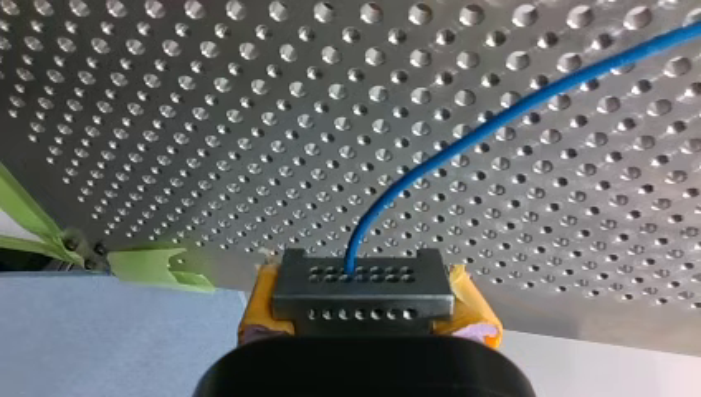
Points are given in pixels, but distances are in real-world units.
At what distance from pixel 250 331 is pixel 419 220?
20.2 centimetres

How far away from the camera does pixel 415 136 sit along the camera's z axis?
25.2 centimetres

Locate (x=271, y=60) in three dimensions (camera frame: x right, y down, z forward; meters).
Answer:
(-0.038, -0.072, 0.234)

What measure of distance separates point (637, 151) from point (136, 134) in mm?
270

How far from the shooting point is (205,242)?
380 millimetres

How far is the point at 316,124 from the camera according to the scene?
0.852 feet

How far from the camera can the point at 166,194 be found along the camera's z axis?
34.1 centimetres

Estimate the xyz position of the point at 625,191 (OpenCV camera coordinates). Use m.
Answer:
(0.137, -0.011, 0.250)

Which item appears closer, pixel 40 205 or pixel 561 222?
pixel 561 222

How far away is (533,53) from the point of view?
0.668ft

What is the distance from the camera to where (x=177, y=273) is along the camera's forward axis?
1.380 feet

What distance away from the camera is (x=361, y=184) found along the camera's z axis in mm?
289

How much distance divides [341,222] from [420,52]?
0.445 ft

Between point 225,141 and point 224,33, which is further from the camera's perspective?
point 225,141

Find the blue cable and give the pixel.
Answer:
[498,124]

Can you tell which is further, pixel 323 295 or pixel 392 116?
pixel 392 116

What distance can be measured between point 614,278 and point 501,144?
0.430 feet

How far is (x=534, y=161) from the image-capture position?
24.8cm
